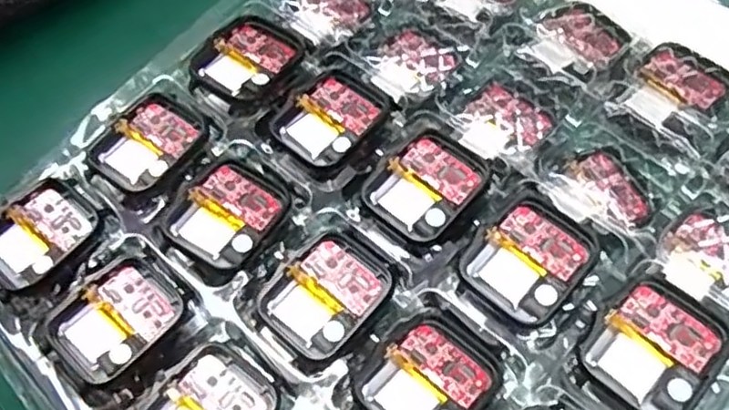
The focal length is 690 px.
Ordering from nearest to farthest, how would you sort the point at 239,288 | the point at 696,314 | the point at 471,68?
1. the point at 696,314
2. the point at 239,288
3. the point at 471,68

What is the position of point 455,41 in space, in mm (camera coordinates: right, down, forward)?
(39, -71, 302)

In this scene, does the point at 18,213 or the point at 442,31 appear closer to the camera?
the point at 18,213

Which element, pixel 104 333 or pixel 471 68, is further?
pixel 471 68

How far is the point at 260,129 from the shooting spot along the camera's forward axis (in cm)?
28.4

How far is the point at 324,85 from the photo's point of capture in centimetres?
29.0

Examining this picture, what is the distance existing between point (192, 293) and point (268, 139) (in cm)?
7.0

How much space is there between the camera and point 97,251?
0.265 meters

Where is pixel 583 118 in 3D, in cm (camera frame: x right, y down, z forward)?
(8.8, -3.4, 27.7)

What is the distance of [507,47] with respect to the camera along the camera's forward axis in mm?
297

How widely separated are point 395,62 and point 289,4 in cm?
6.0

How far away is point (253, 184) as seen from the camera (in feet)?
0.895

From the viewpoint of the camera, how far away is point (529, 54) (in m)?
0.296

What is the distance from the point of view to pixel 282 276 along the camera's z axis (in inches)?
9.91

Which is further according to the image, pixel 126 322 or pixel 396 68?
pixel 396 68

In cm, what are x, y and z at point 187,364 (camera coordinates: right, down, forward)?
(-6.0, 5.4, 23.4)

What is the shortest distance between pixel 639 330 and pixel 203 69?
19.9 centimetres

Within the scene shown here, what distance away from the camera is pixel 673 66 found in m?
0.284

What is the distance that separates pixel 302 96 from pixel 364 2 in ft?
0.205

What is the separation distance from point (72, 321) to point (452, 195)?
145 mm

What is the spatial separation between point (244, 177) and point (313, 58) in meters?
0.064

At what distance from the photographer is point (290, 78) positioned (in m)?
0.294

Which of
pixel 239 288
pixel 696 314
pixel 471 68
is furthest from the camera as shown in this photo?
pixel 471 68
